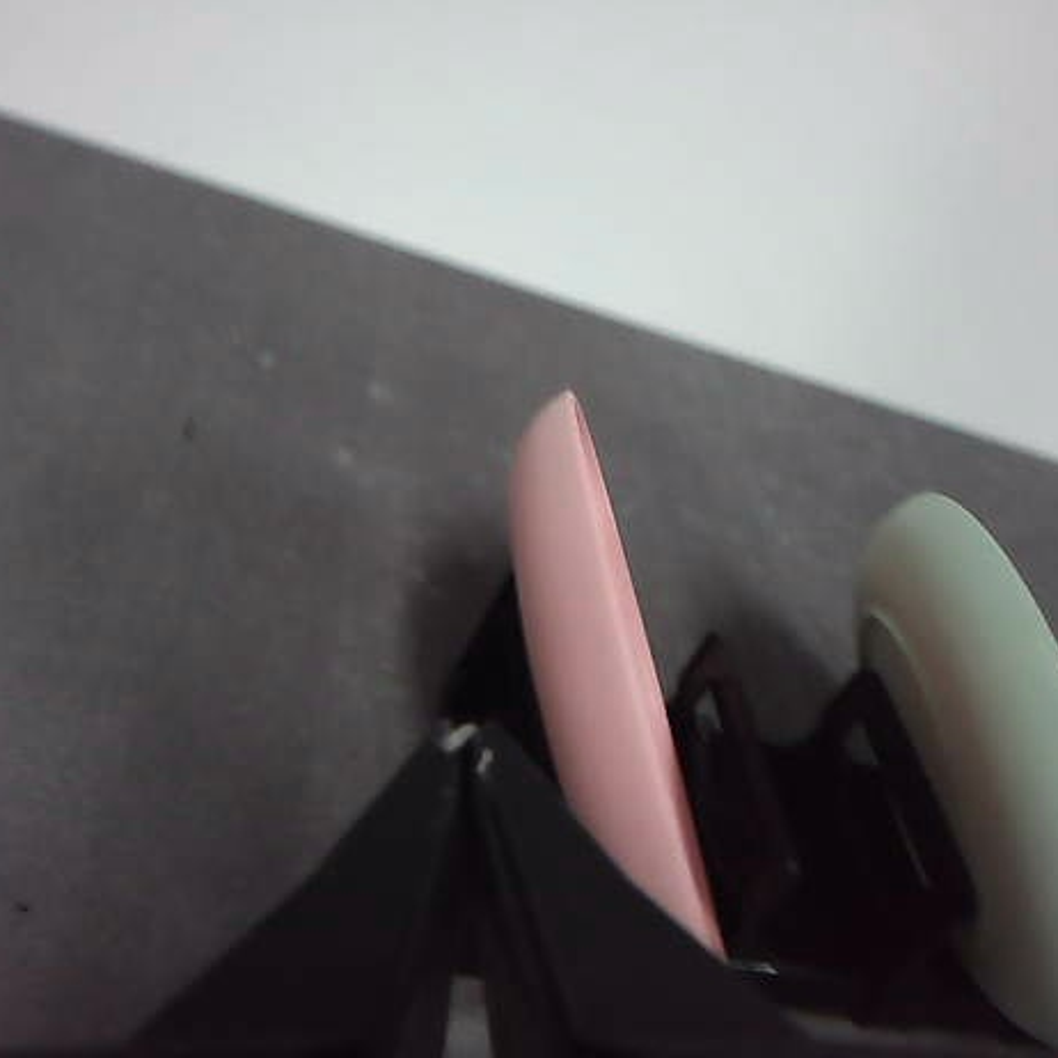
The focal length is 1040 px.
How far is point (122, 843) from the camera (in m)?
0.338
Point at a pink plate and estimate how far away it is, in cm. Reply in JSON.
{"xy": [598, 672], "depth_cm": 25.4}
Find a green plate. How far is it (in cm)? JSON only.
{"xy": [1011, 761], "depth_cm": 30.2}
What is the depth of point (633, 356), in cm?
75.1
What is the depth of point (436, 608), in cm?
47.6
